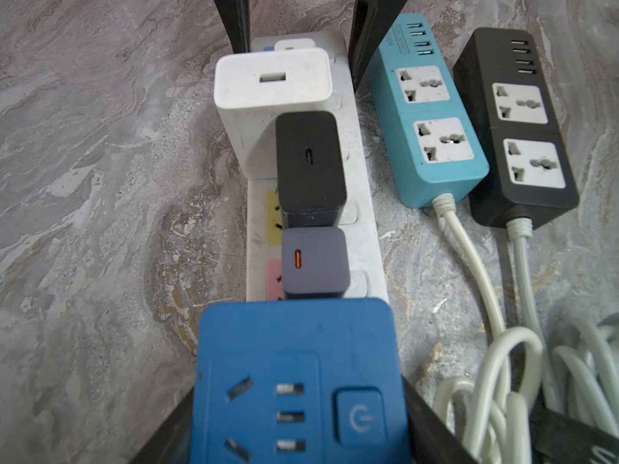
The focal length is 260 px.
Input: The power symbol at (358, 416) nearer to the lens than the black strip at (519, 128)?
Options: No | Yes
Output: Yes
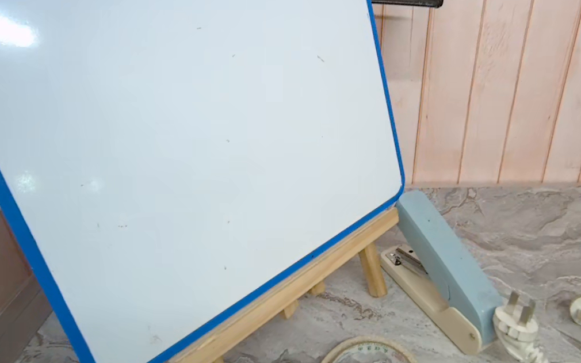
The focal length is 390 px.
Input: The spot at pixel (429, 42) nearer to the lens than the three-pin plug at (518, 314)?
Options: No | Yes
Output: No
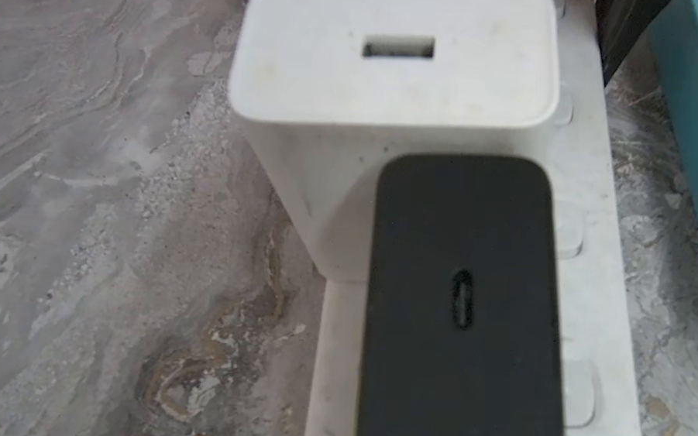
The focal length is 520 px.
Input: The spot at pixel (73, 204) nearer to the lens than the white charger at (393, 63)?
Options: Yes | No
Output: No
